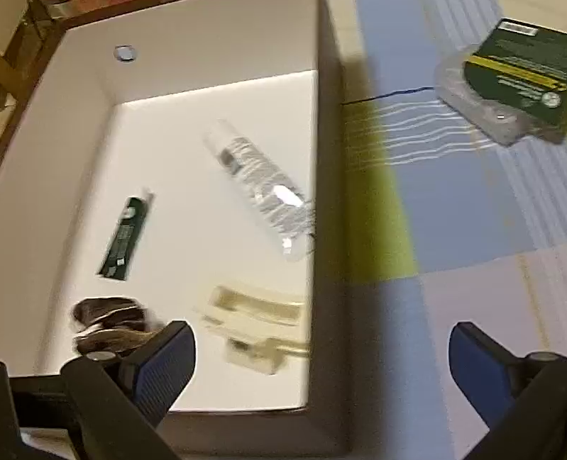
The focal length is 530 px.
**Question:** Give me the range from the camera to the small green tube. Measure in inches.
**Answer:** 15.6

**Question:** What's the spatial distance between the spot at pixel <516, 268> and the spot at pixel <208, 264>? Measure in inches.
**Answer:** 8.3

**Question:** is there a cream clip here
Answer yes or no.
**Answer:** Yes

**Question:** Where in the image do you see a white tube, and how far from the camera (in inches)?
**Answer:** <260, 186>, 14.8 in

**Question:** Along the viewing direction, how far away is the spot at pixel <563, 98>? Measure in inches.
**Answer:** 13.1

